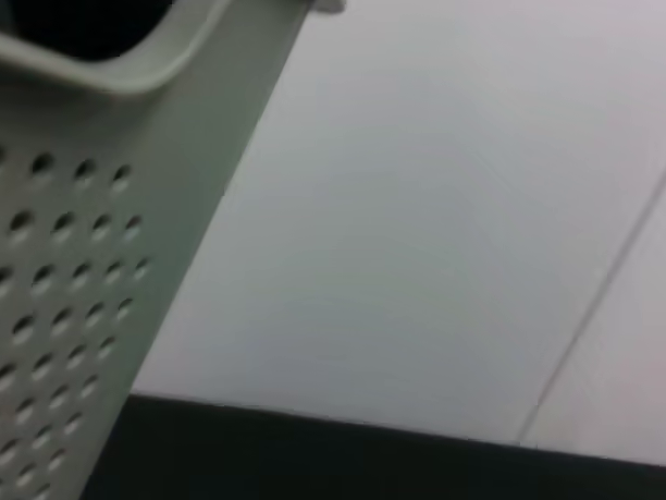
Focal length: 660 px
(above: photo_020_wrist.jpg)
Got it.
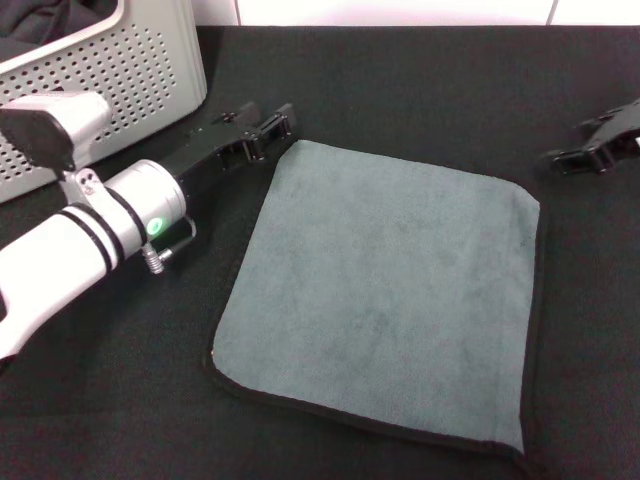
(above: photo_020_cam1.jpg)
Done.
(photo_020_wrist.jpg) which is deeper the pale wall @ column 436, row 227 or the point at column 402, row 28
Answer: the pale wall @ column 436, row 227
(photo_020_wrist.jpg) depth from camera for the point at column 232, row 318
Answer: approx. 486mm
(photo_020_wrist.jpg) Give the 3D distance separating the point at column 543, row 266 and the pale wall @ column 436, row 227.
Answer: approx. 112mm
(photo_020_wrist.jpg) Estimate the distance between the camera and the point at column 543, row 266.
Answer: approx. 551mm
